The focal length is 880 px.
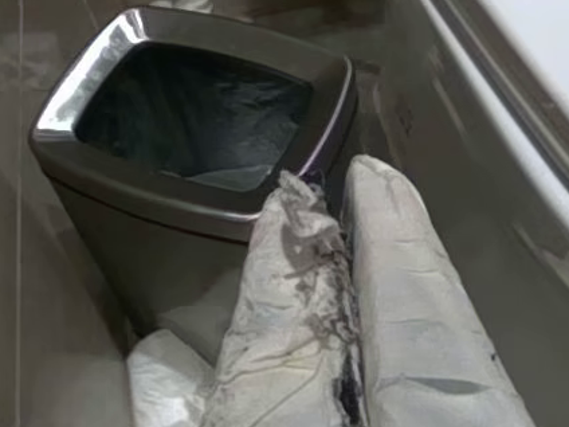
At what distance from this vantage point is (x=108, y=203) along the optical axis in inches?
25.29

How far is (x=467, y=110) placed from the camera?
0.49 metres

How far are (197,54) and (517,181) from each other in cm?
33.9

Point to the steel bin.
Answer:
(197,125)

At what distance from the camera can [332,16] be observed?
114.4 centimetres

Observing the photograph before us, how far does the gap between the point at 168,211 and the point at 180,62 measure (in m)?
0.17

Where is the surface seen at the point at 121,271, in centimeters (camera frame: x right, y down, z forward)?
(-14.1, 5.1, 74.0)

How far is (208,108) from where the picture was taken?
0.75m

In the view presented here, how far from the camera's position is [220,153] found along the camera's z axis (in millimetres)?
789

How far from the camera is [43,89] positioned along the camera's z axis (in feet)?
2.62

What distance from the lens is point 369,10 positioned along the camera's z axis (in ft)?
3.80

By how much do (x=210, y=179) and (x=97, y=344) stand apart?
18.2cm

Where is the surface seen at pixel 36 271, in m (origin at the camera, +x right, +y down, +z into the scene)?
(-0.190, 0.045, 0.656)

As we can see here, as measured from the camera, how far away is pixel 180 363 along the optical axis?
822 millimetres
